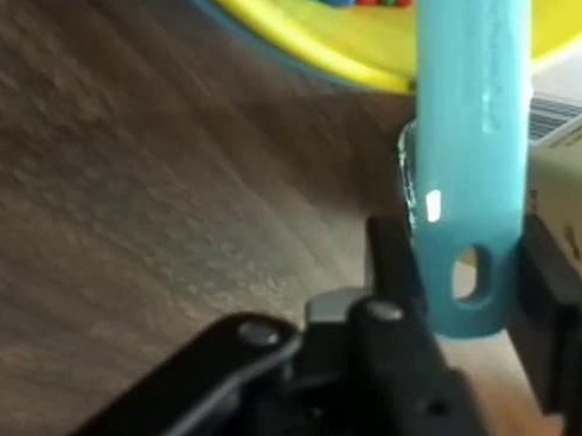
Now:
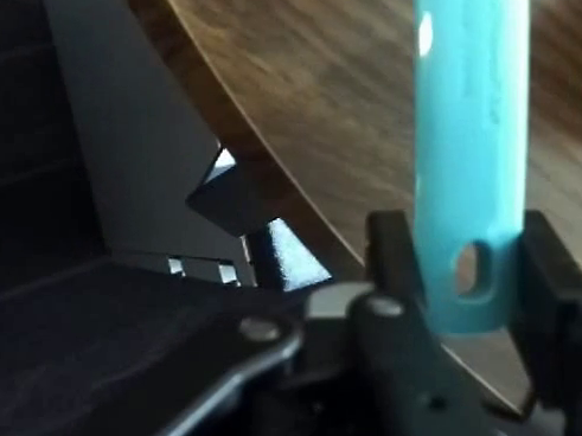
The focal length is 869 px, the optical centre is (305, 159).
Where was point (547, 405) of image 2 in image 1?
on the gripper
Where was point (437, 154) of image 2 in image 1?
moved
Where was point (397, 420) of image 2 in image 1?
on the gripper
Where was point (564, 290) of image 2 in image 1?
on the gripper
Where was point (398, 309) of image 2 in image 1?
on the gripper
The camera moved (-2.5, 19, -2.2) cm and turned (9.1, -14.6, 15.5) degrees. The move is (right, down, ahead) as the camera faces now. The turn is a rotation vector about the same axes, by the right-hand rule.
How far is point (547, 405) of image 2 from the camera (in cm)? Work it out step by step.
Match in image 1: it moves with the camera, so can't triangulate
Depth ~ 14.4 cm
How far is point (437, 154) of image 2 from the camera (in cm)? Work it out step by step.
Match in image 1: it moved, so can't triangulate
Depth ~ 15.4 cm
